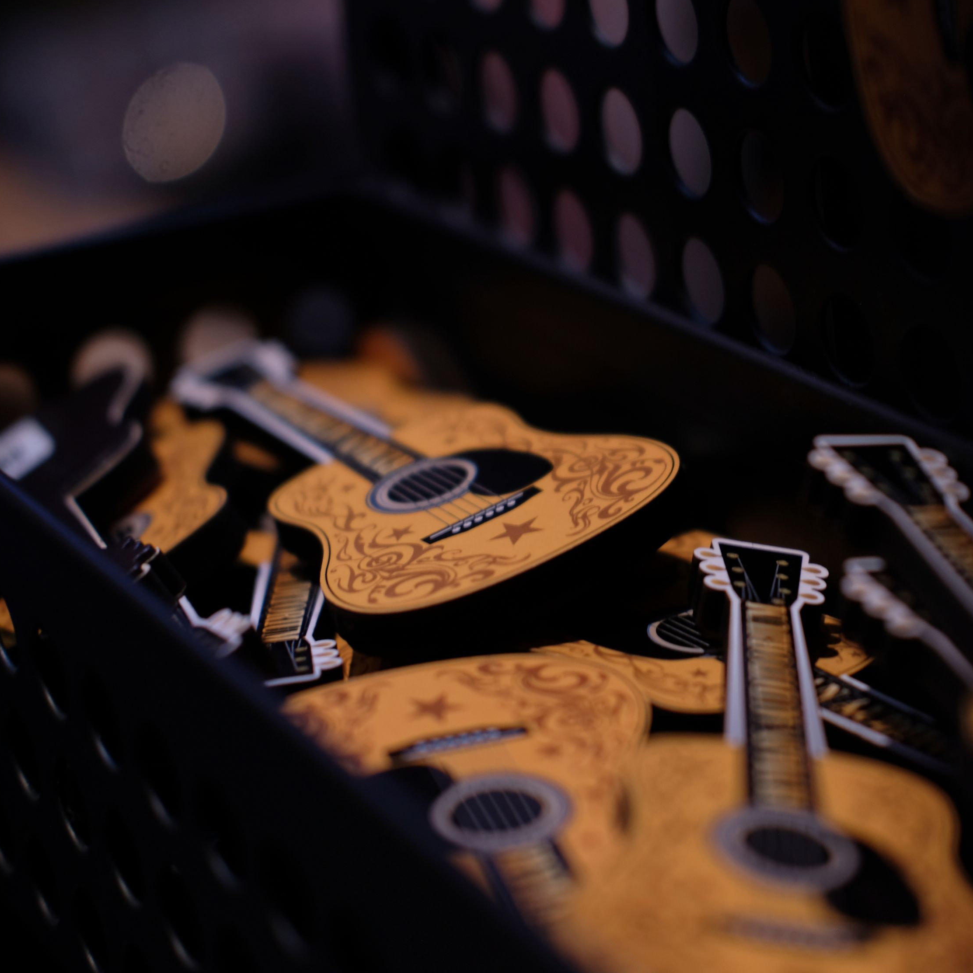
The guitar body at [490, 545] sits 193 mm from the camera.
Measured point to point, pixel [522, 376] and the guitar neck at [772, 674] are 89 mm apart.
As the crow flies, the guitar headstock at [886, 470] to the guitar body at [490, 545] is 42 mm.
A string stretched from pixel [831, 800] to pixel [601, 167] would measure 100 mm.
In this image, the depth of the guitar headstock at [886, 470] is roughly 180 mm.
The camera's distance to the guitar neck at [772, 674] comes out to 174 mm.
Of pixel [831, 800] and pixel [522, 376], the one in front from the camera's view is pixel [831, 800].
